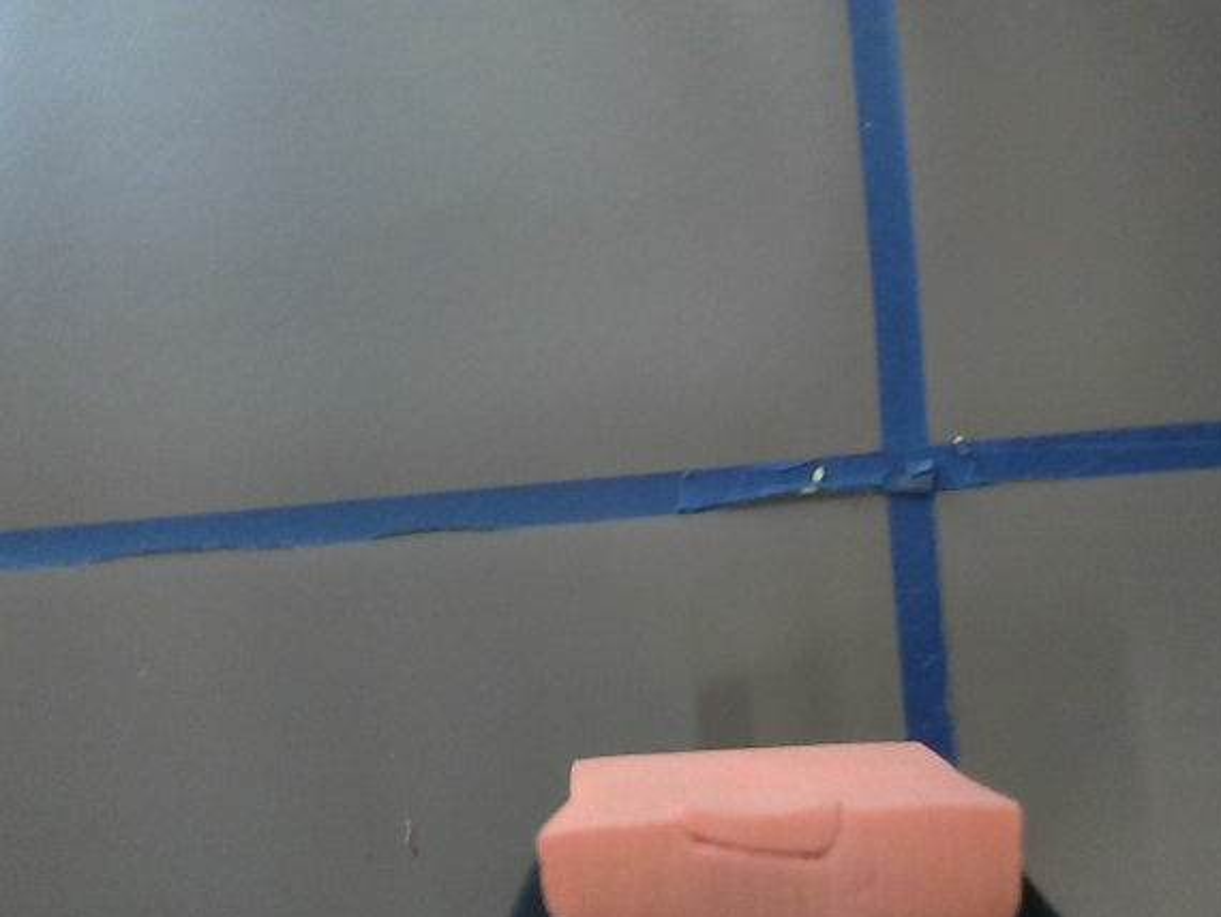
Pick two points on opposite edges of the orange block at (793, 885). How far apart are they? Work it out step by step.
Actual size ≈ 6.0 cm
Endpoints: (543, 885), (1018, 885)
Apparent size = 1018 - 543 = 475 px
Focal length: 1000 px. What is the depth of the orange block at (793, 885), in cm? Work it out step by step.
Distance = focal length · actual size / apparent size = 1000 · 6.0 / 475 = 12.6 cm
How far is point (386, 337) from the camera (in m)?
0.235
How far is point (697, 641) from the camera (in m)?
0.217
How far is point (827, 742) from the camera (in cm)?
21.1
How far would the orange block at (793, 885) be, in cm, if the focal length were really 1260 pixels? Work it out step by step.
Distance = focal length · actual size / apparent size = 1260 · 6.0 / 475 = 15.9 cm
